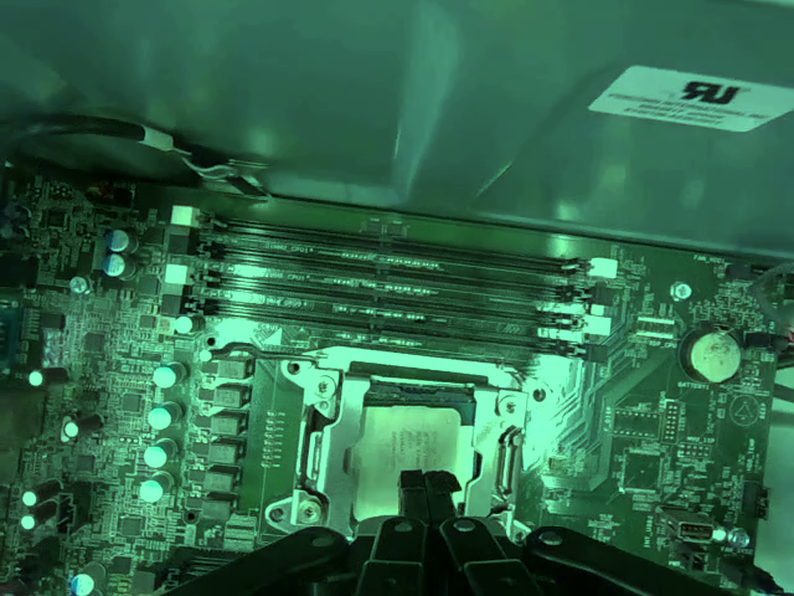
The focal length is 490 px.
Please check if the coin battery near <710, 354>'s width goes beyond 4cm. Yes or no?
No.
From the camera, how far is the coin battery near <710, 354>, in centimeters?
About 18.7cm.
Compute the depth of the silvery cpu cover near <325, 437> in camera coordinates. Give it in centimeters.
About 17.6cm.
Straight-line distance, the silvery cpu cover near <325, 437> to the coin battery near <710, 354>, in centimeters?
About 14.9cm.
